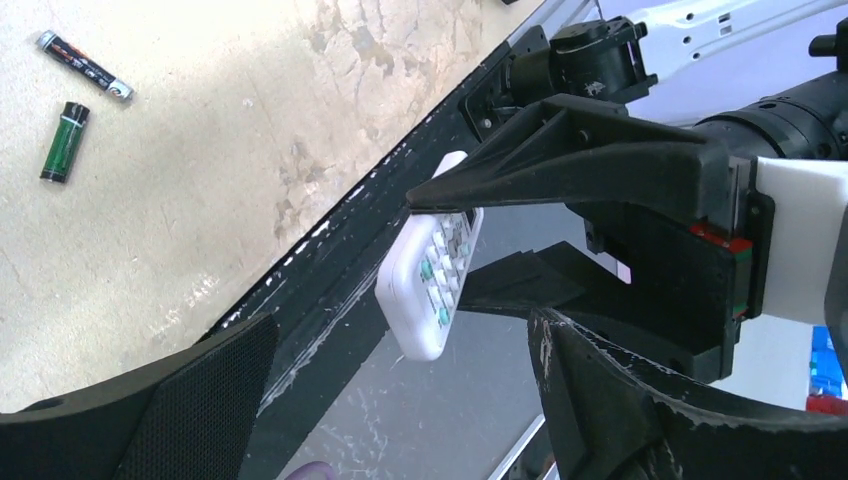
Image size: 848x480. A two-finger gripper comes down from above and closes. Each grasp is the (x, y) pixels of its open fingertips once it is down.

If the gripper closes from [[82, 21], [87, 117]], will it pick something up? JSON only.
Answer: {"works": false, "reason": "blocked"}

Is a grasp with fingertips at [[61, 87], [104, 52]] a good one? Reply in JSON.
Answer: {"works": true}

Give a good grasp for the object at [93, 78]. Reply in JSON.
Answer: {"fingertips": [[4, 19], [150, 112]]}

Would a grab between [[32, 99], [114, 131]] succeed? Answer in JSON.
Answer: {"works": true}

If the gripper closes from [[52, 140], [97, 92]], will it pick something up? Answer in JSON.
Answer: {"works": false, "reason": "finger_hits_object"}

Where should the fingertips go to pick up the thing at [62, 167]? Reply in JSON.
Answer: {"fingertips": [[21, 131], [103, 157]]}

